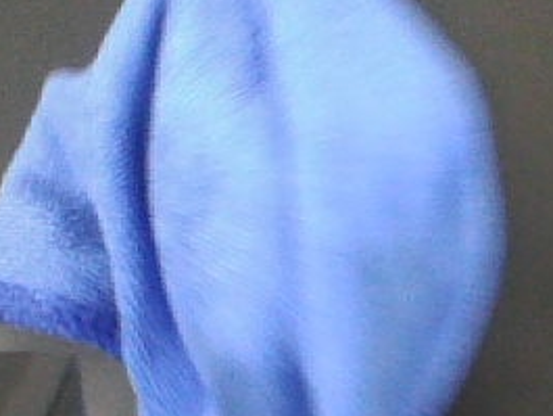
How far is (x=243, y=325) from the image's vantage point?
0.645ft

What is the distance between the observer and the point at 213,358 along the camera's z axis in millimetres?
198

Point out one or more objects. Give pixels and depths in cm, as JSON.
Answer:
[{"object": "cloth", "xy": [305, 312], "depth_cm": 19.5}]

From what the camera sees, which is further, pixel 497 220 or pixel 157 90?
pixel 497 220

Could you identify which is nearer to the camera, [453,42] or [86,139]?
[86,139]

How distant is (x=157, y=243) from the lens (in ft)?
0.68

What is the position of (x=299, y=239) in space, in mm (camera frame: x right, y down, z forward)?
(4, 6, 197)

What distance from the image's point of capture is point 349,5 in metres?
0.23

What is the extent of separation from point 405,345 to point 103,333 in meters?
0.06

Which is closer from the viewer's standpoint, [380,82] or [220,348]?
[220,348]

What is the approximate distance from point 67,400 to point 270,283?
9.4 cm

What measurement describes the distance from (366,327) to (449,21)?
0.315 feet

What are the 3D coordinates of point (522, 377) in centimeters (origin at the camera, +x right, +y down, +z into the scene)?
(5.5, 3.8, 23.1)

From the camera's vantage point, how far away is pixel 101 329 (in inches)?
8.32

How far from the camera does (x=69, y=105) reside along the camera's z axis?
0.22m

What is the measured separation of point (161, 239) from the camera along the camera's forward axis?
20.5cm

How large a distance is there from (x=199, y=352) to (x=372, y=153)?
5.2 centimetres

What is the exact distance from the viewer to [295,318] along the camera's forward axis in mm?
196
